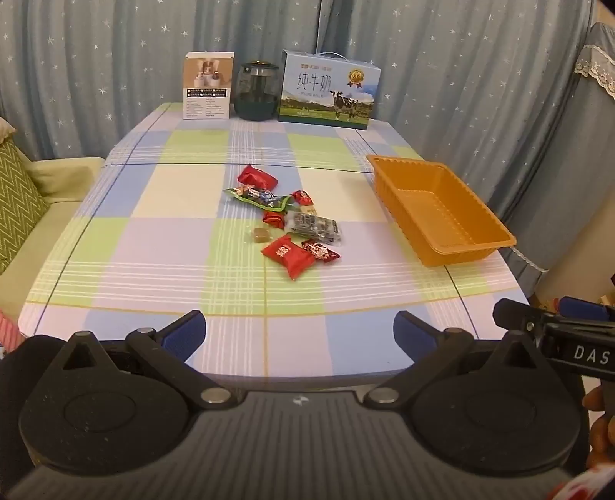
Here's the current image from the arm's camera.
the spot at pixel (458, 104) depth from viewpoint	100.5 cm.
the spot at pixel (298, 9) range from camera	65.2 cm.
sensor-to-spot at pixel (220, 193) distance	48.1 cm.
